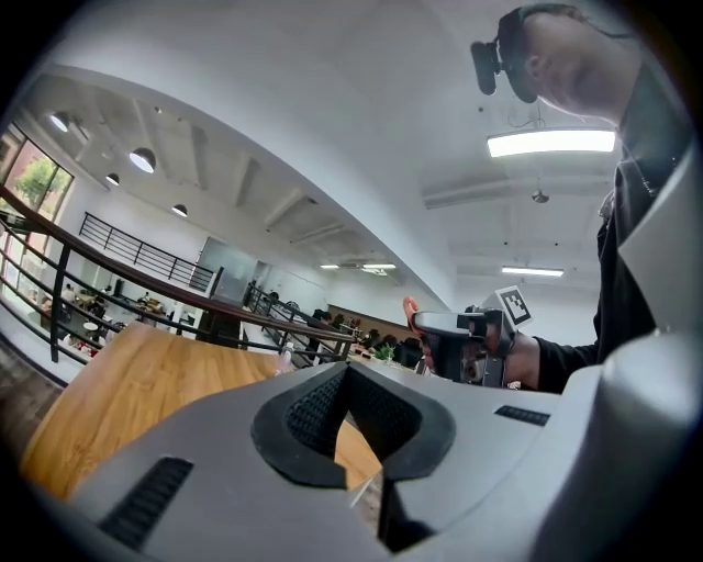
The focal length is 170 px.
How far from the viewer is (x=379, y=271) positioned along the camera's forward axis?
15.054 feet

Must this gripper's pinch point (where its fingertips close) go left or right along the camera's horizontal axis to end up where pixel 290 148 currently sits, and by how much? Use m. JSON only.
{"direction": "left", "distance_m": 0.433}

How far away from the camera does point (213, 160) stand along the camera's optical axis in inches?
108.34

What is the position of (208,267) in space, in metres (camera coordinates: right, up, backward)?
(-5.090, 0.623, -5.013)

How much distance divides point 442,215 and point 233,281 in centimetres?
695.2

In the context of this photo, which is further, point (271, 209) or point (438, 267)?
point (271, 209)

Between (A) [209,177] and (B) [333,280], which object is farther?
(B) [333,280]

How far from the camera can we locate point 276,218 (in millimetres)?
4655

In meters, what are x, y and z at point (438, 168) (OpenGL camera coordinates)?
(1.199, 1.544, -1.799)

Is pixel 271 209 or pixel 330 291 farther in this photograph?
pixel 330 291

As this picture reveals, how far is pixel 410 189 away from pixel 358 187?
1030mm

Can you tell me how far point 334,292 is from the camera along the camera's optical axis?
6831 mm

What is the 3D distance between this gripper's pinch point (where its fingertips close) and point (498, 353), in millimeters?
201

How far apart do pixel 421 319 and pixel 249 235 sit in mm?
6628

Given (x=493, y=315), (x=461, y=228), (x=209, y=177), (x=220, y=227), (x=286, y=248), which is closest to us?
(x=493, y=315)

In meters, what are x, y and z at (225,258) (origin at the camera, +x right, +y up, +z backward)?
(-4.650, 0.984, -5.477)

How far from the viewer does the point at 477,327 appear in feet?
0.631

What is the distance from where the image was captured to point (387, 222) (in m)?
1.762

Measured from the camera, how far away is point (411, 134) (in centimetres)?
149.9

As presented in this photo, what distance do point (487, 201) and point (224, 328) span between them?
6.639 m

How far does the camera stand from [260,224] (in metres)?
5.520

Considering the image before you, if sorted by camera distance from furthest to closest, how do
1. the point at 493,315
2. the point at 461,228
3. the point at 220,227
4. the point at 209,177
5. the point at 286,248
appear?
the point at 286,248
the point at 220,227
the point at 209,177
the point at 461,228
the point at 493,315

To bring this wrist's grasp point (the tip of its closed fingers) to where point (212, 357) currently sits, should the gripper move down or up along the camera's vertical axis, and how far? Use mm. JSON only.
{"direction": "down", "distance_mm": 318}

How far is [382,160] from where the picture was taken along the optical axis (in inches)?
65.87

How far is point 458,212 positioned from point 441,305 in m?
2.048

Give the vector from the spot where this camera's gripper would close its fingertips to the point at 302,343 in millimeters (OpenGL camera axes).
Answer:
(-656, -780, -2140)

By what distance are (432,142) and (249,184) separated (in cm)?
429.4
